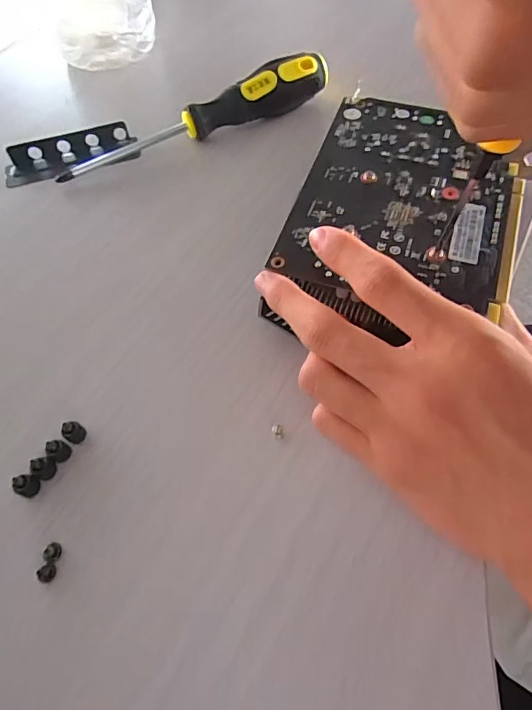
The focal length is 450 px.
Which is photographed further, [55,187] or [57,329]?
[55,187]

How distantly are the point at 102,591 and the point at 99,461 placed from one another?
5.5 centimetres

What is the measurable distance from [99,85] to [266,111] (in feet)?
0.542

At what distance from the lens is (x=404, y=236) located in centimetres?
22.3

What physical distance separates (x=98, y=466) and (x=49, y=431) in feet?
0.108

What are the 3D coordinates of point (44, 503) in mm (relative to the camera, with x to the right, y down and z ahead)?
(-99, 66, 199)

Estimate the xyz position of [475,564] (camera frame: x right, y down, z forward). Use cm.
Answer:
(8.4, 8.4, 18.1)

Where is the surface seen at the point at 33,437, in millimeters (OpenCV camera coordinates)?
(-113, 40, 217)

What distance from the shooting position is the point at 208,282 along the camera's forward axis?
262mm

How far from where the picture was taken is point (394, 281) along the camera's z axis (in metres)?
0.175

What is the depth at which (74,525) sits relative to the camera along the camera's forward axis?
0.641ft

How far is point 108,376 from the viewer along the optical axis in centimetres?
23.2

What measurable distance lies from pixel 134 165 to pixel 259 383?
0.193 metres

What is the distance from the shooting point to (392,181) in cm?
24.2

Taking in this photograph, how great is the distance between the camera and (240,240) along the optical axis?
278 mm

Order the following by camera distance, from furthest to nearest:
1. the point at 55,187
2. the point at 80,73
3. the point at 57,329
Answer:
the point at 80,73 → the point at 55,187 → the point at 57,329

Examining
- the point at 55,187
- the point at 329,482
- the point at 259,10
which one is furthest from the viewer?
the point at 259,10

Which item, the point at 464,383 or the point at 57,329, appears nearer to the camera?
the point at 464,383

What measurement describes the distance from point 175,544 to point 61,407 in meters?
0.090

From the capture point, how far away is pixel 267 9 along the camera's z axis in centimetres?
41.9

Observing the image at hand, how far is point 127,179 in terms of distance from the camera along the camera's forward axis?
30.8 centimetres

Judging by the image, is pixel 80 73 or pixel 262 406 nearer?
pixel 262 406

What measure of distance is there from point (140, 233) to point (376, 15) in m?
0.314
